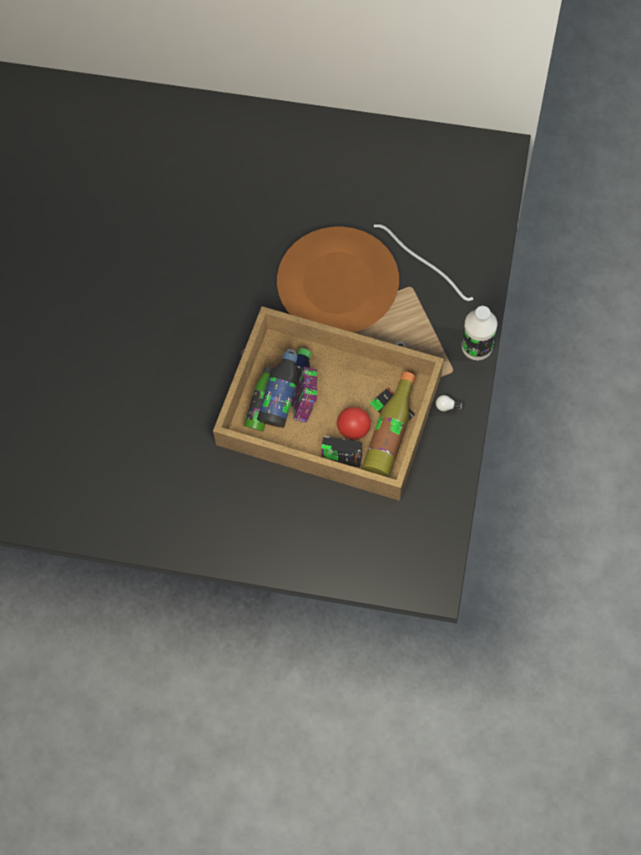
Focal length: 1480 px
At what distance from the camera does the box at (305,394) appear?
Roughly 2.96 m
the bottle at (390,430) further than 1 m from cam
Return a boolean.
True
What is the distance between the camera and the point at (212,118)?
Roughly 3.39 m
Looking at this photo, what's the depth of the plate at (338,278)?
Roughly 3.22 m
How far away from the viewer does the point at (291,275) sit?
Roughly 3.22 m
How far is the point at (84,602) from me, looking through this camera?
Roughly 3.74 m
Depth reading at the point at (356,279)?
Roughly 3.22 m
